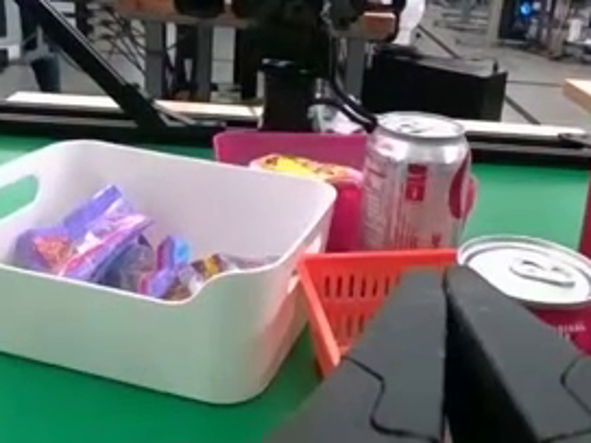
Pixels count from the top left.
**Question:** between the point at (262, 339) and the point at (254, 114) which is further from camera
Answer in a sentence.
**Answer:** Out of the point at (262, 339) and the point at (254, 114), the one further from the camera is the point at (254, 114).

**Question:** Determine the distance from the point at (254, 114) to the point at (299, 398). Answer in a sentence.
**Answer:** Going straight from the point at (254, 114) to the point at (299, 398) covers 0.559 m.

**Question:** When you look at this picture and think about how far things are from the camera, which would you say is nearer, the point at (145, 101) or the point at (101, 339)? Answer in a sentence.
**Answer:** In the comparison between the point at (145, 101) and the point at (101, 339), the closer to the camera is the point at (101, 339).

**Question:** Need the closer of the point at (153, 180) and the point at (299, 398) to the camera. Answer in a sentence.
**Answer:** In the depth comparison of the point at (153, 180) and the point at (299, 398), the closer one is the point at (299, 398).

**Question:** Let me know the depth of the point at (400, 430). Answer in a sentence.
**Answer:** The point at (400, 430) sits 0.062 m from the camera.

